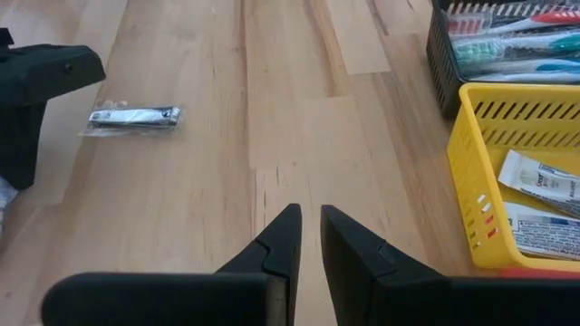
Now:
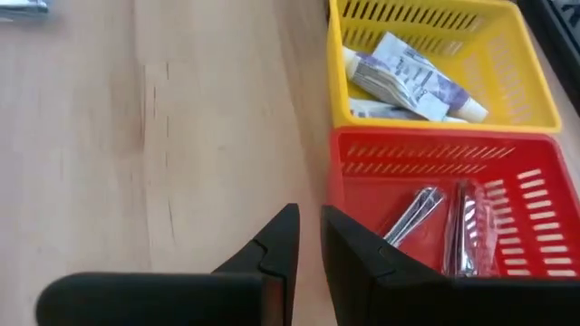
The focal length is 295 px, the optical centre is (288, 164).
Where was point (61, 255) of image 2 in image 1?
out of view
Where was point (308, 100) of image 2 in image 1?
[432, 209]
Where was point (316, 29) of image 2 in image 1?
[432, 126]
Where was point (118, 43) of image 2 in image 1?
[232, 149]
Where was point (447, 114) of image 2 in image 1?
out of view
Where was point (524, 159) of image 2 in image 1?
out of view
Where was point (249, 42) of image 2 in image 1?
[360, 143]
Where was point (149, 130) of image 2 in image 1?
hidden
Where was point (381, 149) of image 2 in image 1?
hidden
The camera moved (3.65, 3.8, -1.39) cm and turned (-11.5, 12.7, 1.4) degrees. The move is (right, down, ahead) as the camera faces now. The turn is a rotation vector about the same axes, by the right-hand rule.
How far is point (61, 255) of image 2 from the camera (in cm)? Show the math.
Same point in image 1: out of view, so can't triangulate
Depth by eye ≈ 17.0 cm
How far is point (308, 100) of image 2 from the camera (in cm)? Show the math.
Same point in image 1: (432, 209)
Lens distortion: small
Without the rotation = (432, 209) rotated by (11.5, -12.7, -1.4) degrees = (357, 146)
Parallax in x = 357 - 308 = 49 px
Pixels from centre = 357 - 288 = 69 px
Depth = (focal length · move right - pixels from centre · move ahead) / parallax = (295 · 3.65 - 69 · (-1.39)) / 49 = (1076.75 - (-95.91)) / 49 = 1172.66 / 49 = 23.9 cm
